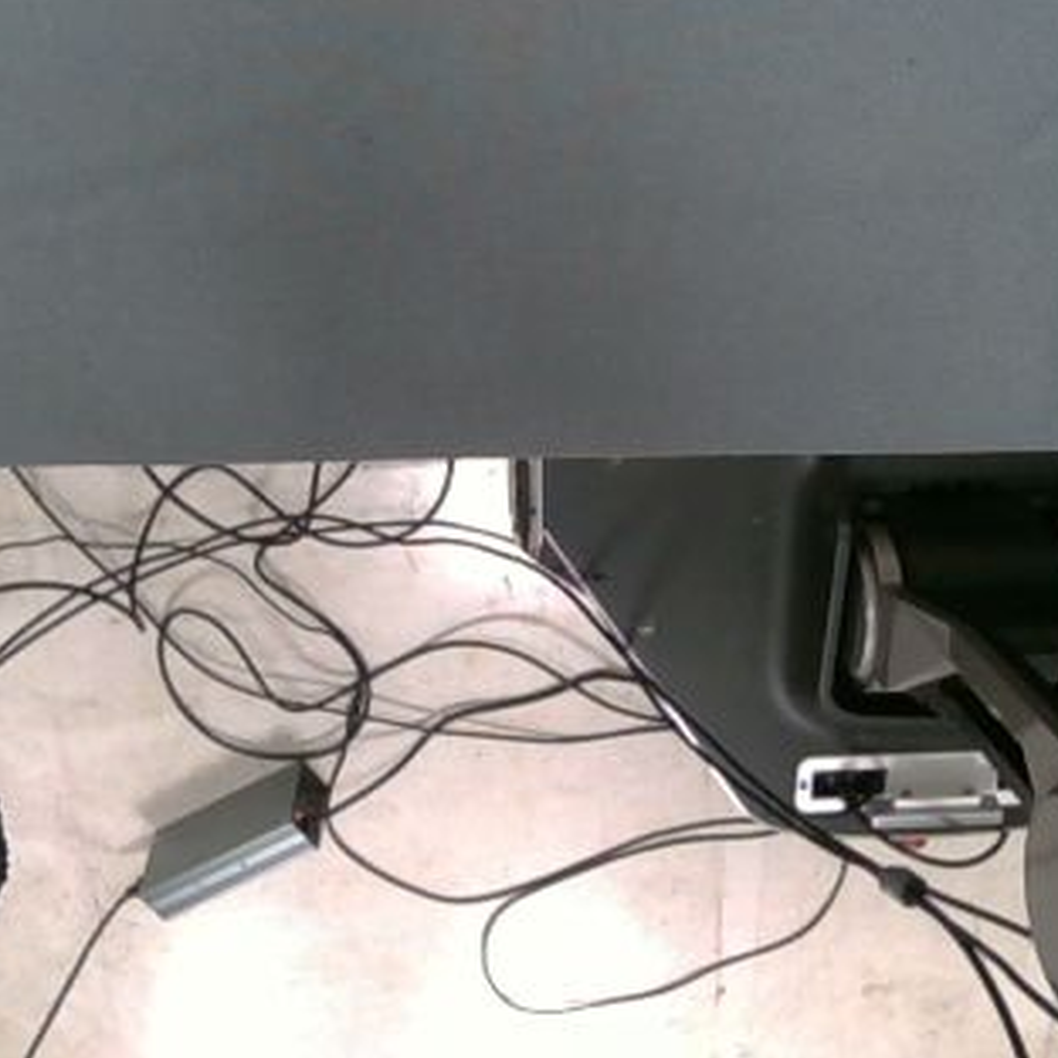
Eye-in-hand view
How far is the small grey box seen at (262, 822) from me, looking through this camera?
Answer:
Close to 140.1 centimeters.
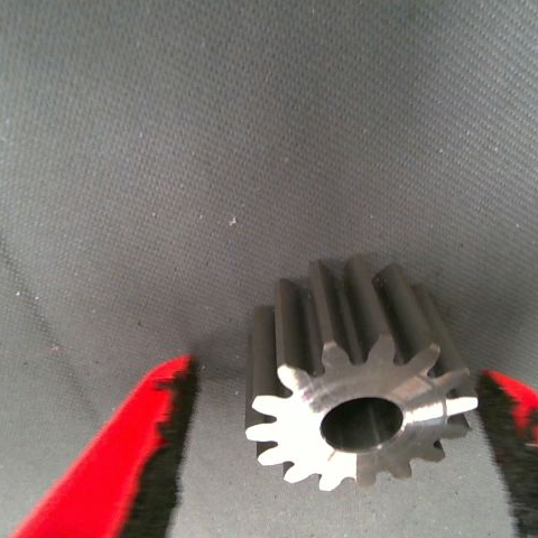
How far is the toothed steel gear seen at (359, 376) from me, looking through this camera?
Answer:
Close to 7.3 centimeters.
